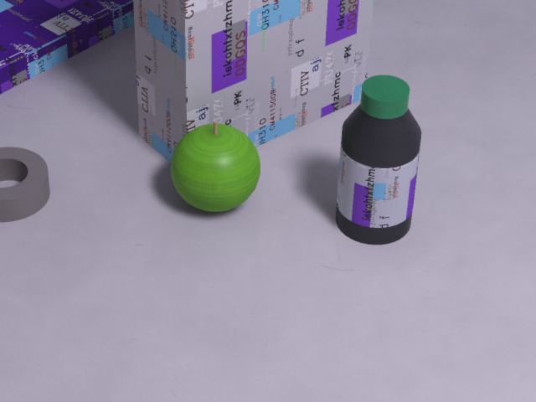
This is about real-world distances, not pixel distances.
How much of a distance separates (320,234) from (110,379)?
0.608 ft

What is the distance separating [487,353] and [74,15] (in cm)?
44.6

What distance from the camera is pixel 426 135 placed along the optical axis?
0.99m

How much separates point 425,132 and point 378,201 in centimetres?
14.0

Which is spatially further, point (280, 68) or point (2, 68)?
point (2, 68)

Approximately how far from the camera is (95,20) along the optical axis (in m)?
1.06

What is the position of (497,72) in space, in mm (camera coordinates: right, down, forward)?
(179, -100, 1056)

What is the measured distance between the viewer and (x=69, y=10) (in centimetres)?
107.0

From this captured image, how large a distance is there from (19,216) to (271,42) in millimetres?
207

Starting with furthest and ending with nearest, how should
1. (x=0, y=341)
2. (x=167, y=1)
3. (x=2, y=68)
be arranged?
1. (x=2, y=68)
2. (x=167, y=1)
3. (x=0, y=341)

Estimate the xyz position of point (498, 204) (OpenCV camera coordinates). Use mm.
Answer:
(159, 3, 928)

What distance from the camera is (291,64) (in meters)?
0.95

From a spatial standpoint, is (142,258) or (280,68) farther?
(280,68)

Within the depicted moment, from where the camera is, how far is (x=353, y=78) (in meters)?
1.00

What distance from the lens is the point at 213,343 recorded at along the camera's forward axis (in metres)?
0.82

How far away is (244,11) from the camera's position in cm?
89.2

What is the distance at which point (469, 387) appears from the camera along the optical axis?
79.5cm

